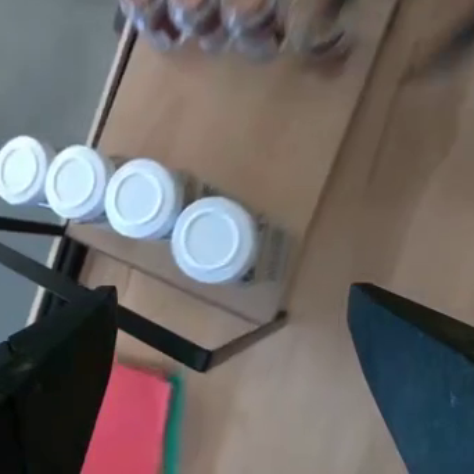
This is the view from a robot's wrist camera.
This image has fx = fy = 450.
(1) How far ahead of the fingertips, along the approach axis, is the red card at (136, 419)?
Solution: About 0.206 m
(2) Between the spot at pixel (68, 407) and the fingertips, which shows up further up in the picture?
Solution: The fingertips
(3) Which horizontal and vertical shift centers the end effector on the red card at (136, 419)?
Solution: 0.054 m to the left / 0.227 m down
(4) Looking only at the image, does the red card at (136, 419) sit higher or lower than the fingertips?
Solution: Lower
